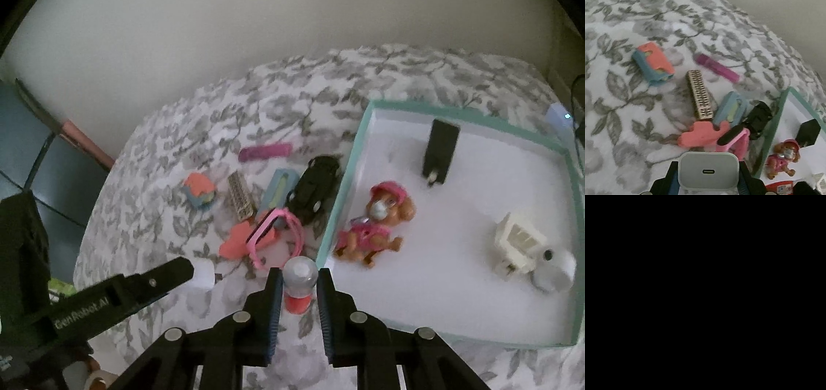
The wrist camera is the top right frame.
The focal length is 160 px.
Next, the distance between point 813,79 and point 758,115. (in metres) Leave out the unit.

0.333

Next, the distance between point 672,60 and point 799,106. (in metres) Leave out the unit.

0.282

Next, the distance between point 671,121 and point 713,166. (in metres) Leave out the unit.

0.121

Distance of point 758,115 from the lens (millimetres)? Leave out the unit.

242

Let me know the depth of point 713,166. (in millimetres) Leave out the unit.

101

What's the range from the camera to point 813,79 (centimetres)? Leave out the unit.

43.2

